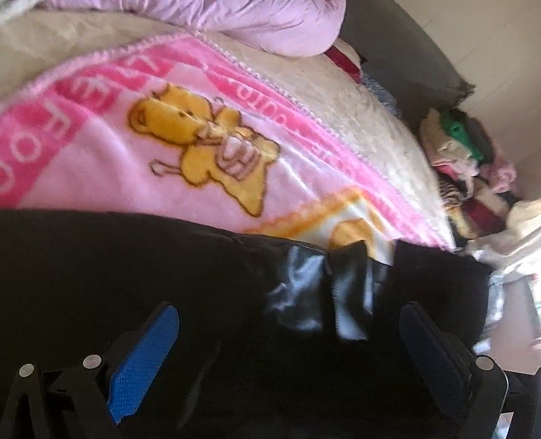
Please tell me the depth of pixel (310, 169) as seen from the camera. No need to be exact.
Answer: Around 17 inches
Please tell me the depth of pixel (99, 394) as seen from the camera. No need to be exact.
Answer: Around 2 inches
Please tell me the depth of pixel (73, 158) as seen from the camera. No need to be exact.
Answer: Around 8 inches
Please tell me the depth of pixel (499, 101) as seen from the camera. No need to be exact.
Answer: Around 59 inches
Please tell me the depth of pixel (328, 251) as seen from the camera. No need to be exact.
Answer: Around 14 inches
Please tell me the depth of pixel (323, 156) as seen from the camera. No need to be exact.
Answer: Around 19 inches
